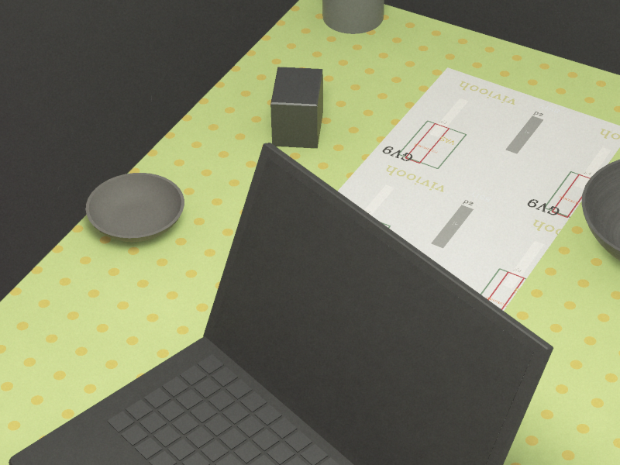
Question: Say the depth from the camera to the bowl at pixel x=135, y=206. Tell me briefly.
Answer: 1.48 m from the camera.

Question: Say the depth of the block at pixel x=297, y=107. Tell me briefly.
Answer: 1.51 m from the camera.

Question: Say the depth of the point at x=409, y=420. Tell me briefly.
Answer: 1.18 m from the camera.

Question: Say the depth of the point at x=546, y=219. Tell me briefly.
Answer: 1.46 m from the camera.

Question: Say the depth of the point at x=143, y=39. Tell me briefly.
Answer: 3.30 m from the camera.

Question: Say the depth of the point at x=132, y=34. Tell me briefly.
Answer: 3.32 m from the camera.

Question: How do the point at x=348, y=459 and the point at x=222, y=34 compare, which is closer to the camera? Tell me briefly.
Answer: The point at x=348, y=459 sits closer.

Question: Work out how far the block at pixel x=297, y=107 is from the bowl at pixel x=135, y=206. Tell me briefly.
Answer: Looks like 0.19 m.

